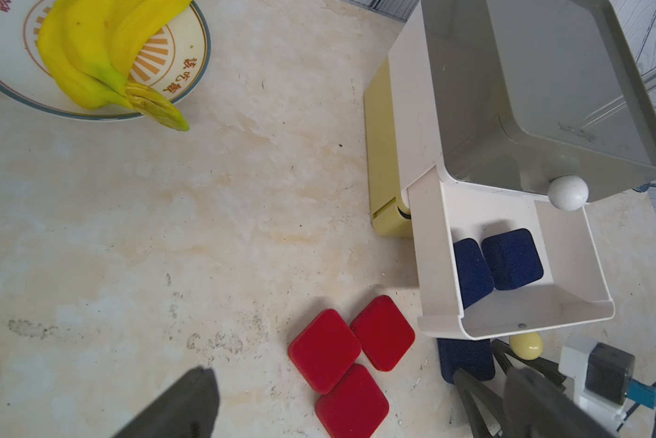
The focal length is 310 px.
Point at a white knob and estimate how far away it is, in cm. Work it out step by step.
Location: (569, 191)
Edges: (568, 175), (568, 210)
Apparent size = 210 - 175 = 35 px
Physical size ≈ 2.7 cm
Distance = focal length * physical size / apparent size = 310 * 2.7 / 35 = 23.9 cm
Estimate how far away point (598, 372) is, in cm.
24.1
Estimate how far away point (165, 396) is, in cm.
7.9
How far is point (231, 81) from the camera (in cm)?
36.8
